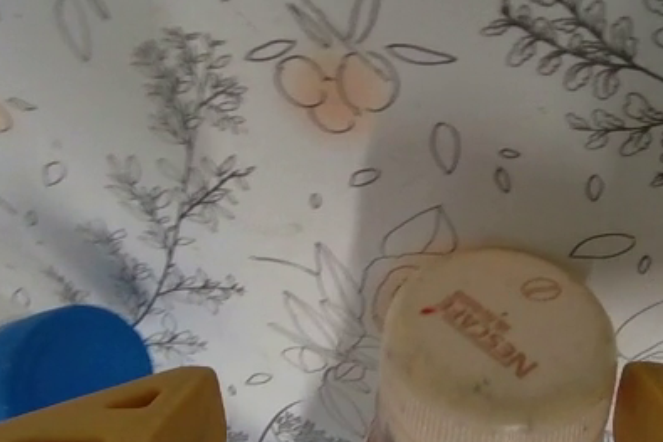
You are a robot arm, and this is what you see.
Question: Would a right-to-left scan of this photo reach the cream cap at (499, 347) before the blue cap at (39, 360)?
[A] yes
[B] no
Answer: [A] yes

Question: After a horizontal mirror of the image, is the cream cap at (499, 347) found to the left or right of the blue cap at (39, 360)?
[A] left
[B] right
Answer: [A] left

